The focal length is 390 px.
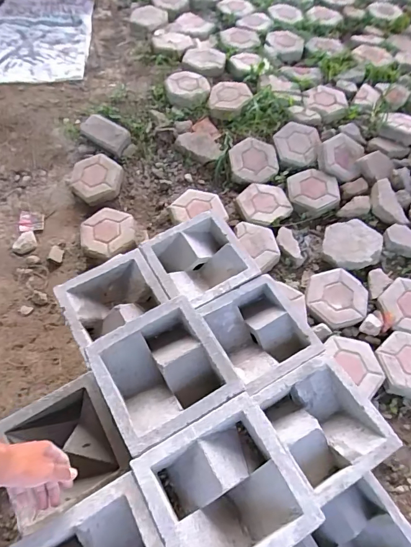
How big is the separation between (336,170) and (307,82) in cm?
70.5

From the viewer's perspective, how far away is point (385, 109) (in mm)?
1799

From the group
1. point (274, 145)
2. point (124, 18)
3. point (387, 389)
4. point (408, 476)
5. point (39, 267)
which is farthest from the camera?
point (124, 18)

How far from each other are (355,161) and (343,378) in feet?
3.800

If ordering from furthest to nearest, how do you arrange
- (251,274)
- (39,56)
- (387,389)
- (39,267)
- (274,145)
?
(39,56) → (274,145) → (39,267) → (387,389) → (251,274)

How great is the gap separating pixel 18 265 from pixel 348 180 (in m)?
1.339

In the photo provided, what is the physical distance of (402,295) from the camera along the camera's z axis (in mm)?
1332

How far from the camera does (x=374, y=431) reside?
2.250 ft

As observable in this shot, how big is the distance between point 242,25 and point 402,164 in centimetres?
142.8

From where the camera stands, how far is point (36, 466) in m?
0.503

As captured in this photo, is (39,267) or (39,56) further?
(39,56)

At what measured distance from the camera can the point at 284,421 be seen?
0.714 metres

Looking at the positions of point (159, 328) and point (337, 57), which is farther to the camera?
point (337, 57)

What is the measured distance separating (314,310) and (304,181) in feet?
1.903

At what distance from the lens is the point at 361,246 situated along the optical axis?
1417 mm

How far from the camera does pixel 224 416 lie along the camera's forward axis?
0.590 meters

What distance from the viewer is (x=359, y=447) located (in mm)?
667

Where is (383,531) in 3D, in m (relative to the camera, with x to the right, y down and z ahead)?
(0.354, 0.513, 0.773)

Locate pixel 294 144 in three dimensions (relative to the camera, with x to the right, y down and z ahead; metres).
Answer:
(0.386, -0.563, 1.690)

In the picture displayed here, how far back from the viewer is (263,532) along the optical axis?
54.3cm

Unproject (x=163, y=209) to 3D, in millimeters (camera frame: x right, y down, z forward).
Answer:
(-164, -254, 1533)

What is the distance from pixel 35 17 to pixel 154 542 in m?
2.711
